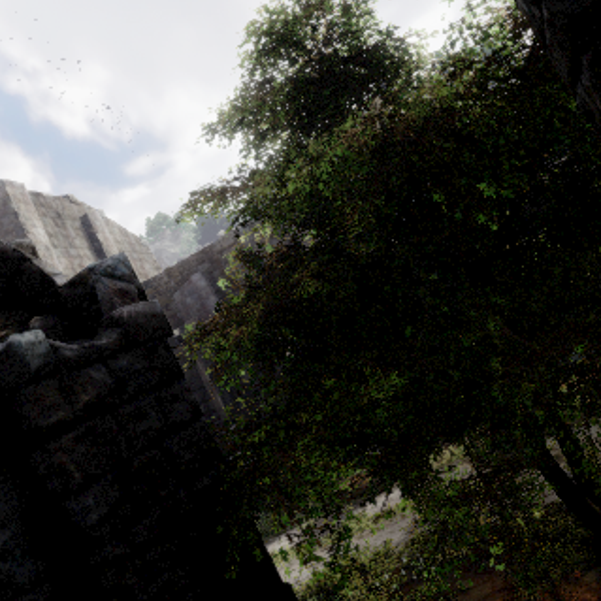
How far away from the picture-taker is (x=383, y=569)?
1101 cm

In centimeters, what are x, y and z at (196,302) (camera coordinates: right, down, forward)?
(-354, -8, 2123)

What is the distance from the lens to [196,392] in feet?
71.0

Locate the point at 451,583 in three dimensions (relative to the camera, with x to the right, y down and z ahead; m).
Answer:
(2.27, 4.12, 9.51)

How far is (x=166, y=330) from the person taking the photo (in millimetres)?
4767

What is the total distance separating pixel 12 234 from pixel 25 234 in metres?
0.52

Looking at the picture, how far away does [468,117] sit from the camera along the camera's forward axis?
4.41 m

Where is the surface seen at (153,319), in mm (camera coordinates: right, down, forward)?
(-1107, 109, 4696)

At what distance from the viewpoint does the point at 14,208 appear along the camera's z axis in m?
22.4

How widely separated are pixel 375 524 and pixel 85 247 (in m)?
18.8

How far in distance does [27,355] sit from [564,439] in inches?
242

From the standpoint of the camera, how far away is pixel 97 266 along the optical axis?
4.75 meters

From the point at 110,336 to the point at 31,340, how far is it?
71 cm

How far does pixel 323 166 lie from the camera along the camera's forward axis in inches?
162

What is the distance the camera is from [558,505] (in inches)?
389

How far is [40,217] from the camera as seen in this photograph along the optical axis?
24344 mm

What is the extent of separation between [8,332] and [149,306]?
1.03 metres
